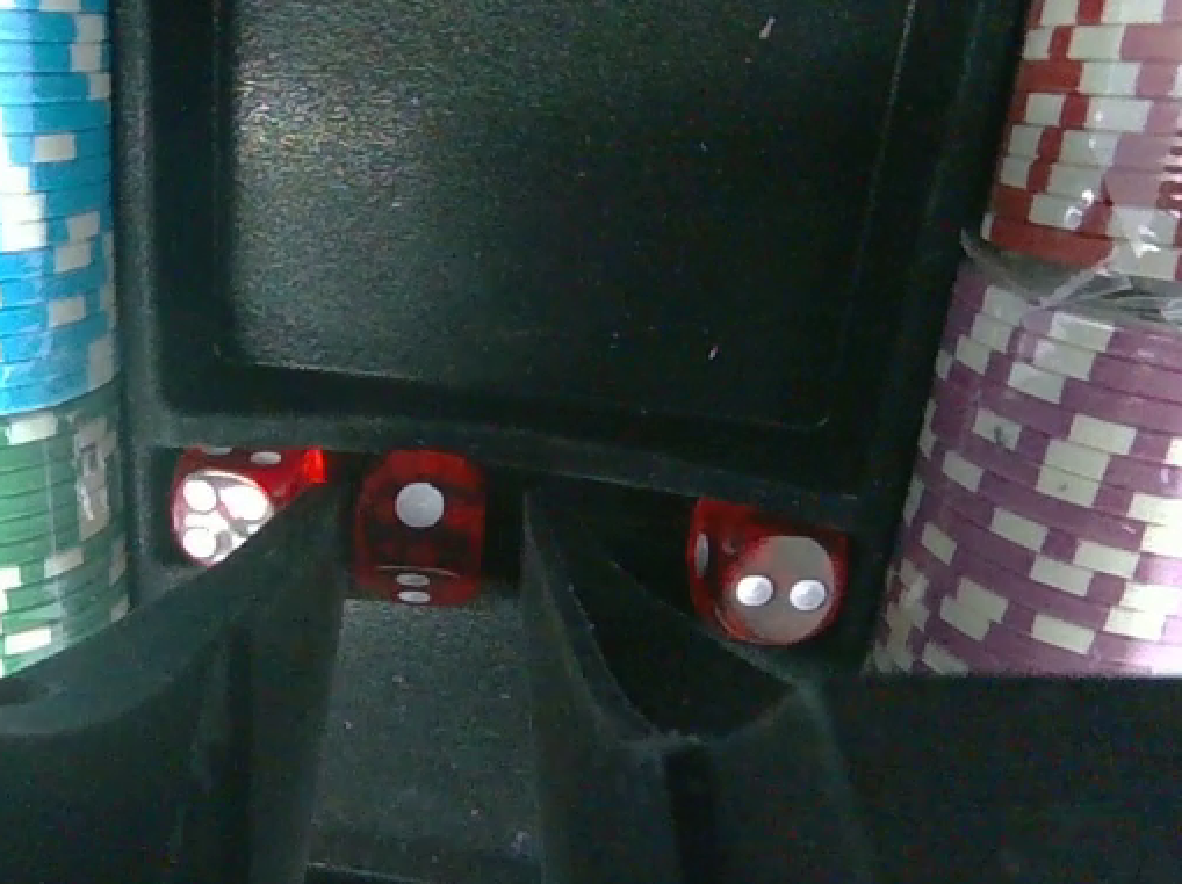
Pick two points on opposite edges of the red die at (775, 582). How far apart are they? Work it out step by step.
Physical size ~ 2.1 cm
Endpoints: (687, 556), (838, 602)
Size in the image = sqrt((838 - 687)**2 + (602 - 556)**2) = 158 px
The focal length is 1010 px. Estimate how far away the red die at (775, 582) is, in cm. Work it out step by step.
Depth = focal length * physical size / size in the image = 1010 * 2.1 / 158 = 13.4 cm
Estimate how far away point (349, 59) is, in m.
0.138
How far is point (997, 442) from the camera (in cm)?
11.2
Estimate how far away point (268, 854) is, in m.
0.111
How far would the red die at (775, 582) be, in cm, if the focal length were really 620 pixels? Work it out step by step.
Depth = focal length * physical size / size in the image = 620 * 2.1 / 158 = 8.2 cm
